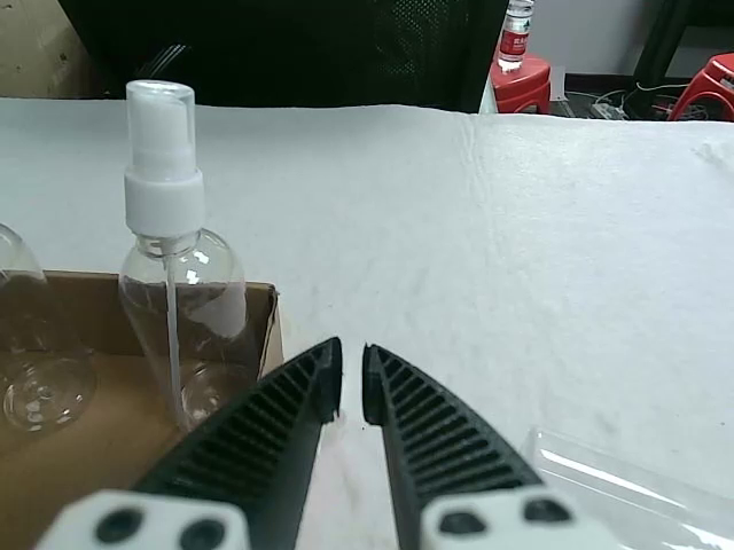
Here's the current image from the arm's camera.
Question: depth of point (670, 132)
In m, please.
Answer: Roughly 0.454 meters.

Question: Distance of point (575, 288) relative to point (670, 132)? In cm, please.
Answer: Roughly 24.2 centimeters.

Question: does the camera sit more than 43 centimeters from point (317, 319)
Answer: No.

